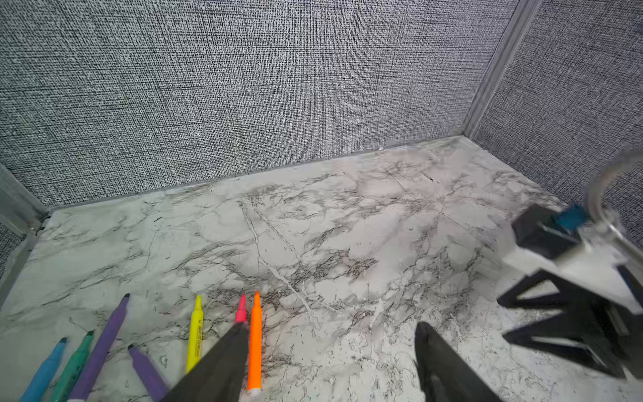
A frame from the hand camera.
would 370 millimetres of forward travel leave the gripper short of the yellow pen near 197,314
True or false? Answer: False
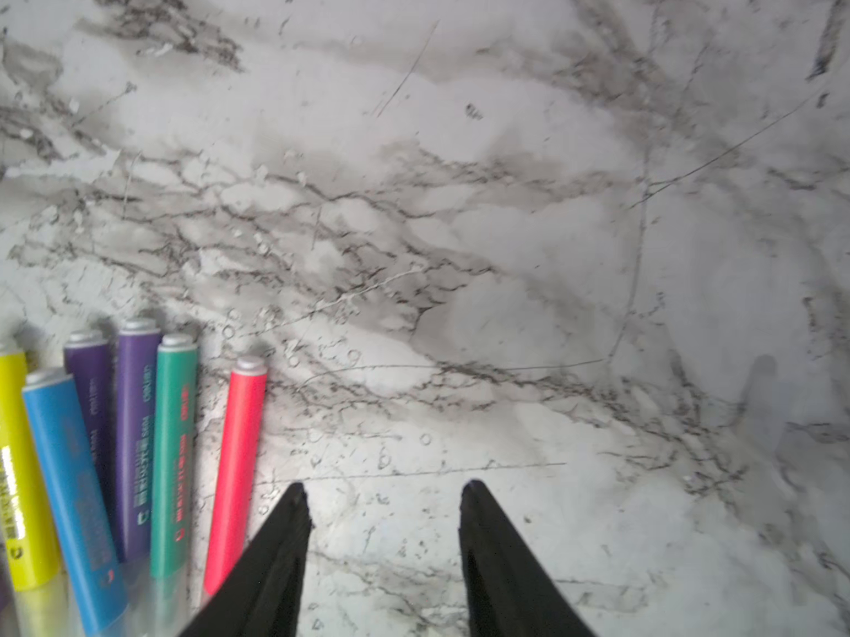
would 200 millimetres of forward travel leave the gripper short of the teal pen near 176,365
True or false? Answer: False
